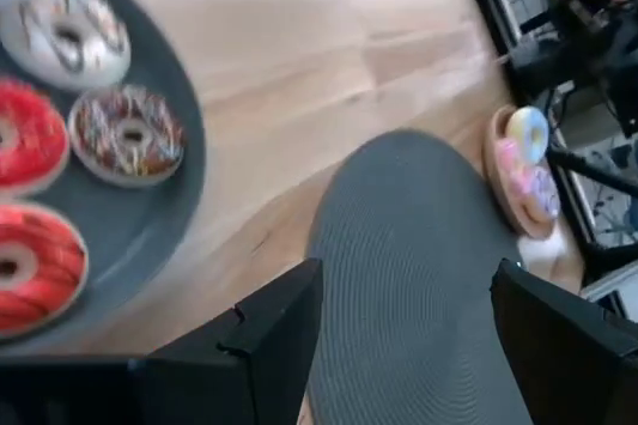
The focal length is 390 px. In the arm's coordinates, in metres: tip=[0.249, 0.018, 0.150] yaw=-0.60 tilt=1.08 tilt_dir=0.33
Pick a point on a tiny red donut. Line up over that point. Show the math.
Tiny red donut: pixel (38, 247)
Going straight down, the gripper lands at: (183, 332)
Gap right in the image ≈ -0.070 m
Gap up in the image ≈ 0.024 m
Image right, in the arm's axes = (cos(yaw), sin(yaw)) = (cos(-0.60), sin(-0.60)) = (0.825, -0.565)
Image up, in the arm's axes = (-sin(yaw), cos(yaw)) = (0.565, 0.825)
Move = gap right × image right + gap up × image up = -0.070 × (0.825, -0.565) + 0.024 × (0.565, 0.825) = (-0.044, 0.059) m
Target = tip + move = (0.249, 0.018) + (-0.044, 0.059) = (0.205, 0.077) m
Distance to move = √((-0.044)² + 0.059²) = 0.074 m
Lined up before moving (within 0.02 m)? 0.074 ≥ 0.02, so no
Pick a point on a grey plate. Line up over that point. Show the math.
Grey plate: pixel (132, 222)
Going straight down, the gripper lands at: (183, 332)
Gap right in the image ≈ -0.037 m
Gap up in the image ≈ 0.049 m
Image right, in the arm's axes = (cos(yaw), sin(yaw)) = (cos(-0.60), sin(-0.60)) = (0.825, -0.565)
Image up, in the arm's axes = (-sin(yaw), cos(yaw)) = (0.565, 0.825)
Move = gap right × image right + gap up × image up = -0.037 × (0.825, -0.565) + 0.049 × (0.565, 0.825) = (-0.003, 0.061) m
Target = tip + move = (0.249, 0.018) + (-0.003, 0.061) = (0.246, 0.079) m
Distance to move = √((-0.003)² + 0.061²) = 0.061 m
Lined up before moving (within 0.02 m)? 0.061 ≥ 0.02, so no
